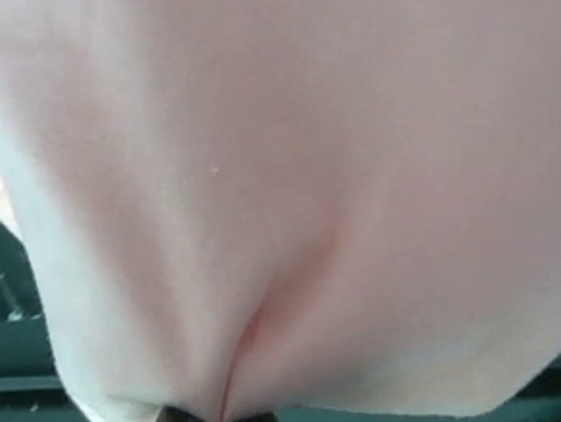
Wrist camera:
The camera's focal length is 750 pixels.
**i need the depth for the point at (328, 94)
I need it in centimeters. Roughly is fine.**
18 cm

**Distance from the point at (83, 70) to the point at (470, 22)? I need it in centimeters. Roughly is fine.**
9 cm

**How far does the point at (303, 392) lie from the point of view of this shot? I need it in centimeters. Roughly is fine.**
13 cm

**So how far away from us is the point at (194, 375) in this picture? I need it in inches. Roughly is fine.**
5 in

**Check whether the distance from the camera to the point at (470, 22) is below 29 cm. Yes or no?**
yes

